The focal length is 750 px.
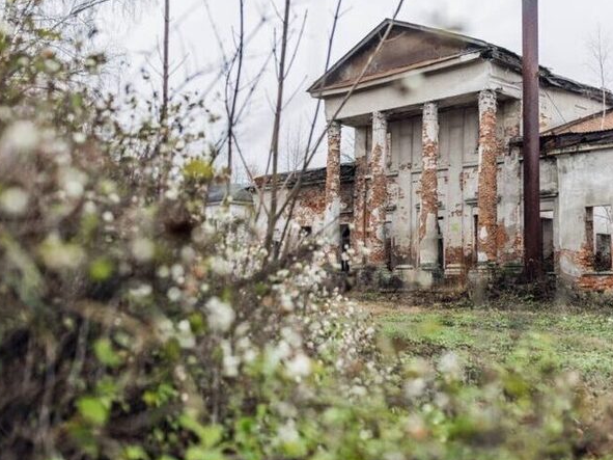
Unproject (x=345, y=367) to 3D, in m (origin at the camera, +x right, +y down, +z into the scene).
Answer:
(0.22, 0.78, 4.30)

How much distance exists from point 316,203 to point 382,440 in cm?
2614

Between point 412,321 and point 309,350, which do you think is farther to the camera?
point 412,321

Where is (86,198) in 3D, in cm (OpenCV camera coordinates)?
(-80, -11, 275)

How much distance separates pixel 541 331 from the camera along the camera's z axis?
12.4 metres

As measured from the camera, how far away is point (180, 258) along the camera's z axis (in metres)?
2.93

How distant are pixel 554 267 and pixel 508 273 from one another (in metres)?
1.41

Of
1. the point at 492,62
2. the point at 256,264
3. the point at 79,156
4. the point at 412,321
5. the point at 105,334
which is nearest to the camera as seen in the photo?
the point at 105,334

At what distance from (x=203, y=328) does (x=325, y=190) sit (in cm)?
2567

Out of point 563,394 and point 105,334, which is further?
point 563,394

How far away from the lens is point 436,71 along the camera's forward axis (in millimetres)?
22959

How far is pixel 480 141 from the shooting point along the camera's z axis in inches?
870

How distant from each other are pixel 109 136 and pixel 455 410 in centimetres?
219

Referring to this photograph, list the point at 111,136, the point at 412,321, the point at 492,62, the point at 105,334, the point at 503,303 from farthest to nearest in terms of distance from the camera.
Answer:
1. the point at 492,62
2. the point at 503,303
3. the point at 412,321
4. the point at 111,136
5. the point at 105,334

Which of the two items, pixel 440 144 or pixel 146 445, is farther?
pixel 440 144

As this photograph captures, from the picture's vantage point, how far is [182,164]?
154 inches

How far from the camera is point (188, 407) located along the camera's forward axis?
9.09 feet

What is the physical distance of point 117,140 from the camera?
3.93 m

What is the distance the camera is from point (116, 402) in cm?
294

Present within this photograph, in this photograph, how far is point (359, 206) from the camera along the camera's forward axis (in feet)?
89.0

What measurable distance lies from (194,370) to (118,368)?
32cm

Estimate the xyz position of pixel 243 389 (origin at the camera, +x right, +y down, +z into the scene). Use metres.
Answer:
(-0.25, 0.63, 3.01)

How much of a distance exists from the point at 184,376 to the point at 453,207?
73.5 feet
